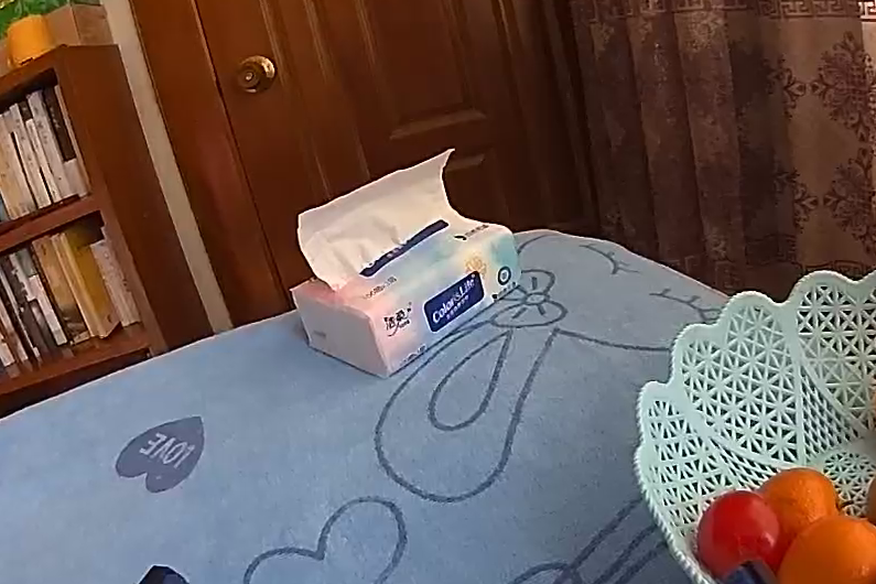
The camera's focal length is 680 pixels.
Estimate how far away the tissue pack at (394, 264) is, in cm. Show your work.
Actual size ≈ 10.8 cm
Edge pixels: (345, 196), (445, 335)
Apparent size = √((445 - 345)² + (335 - 196)²) = 171 px
Depth = focal length × actual size / apparent size = 680 × 10.8 / 171 = 42.9 cm
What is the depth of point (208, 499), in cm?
33.6
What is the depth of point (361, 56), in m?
1.169
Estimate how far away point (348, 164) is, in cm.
126.0
